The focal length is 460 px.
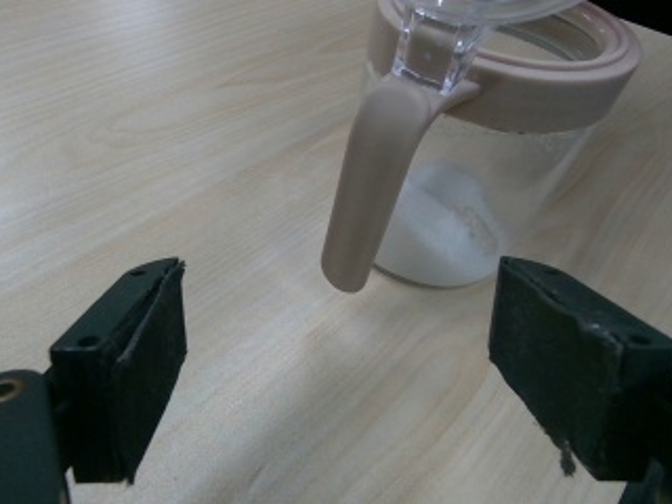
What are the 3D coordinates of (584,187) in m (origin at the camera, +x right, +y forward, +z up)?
(0.129, 0.247, 0.033)

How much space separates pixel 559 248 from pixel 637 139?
0.416ft

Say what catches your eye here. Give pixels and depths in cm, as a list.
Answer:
- jar [477,158]: 14.1 cm

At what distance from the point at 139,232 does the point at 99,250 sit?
17 mm

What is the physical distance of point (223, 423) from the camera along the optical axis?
0.456 feet

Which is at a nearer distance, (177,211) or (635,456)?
(635,456)

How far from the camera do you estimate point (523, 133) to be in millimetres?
129

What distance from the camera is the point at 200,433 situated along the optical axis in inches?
5.36

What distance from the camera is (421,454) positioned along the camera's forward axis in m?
0.14

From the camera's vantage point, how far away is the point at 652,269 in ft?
0.70

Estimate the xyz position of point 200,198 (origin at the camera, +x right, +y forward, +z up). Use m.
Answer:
(-0.061, 0.203, 0.024)

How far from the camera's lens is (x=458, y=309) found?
182mm

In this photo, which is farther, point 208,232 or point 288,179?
point 288,179

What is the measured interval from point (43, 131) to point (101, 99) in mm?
38

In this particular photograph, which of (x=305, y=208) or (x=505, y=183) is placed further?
(x=305, y=208)

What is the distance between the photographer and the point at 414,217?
0.16 metres

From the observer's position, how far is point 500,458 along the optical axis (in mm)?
145

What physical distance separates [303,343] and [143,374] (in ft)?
0.30
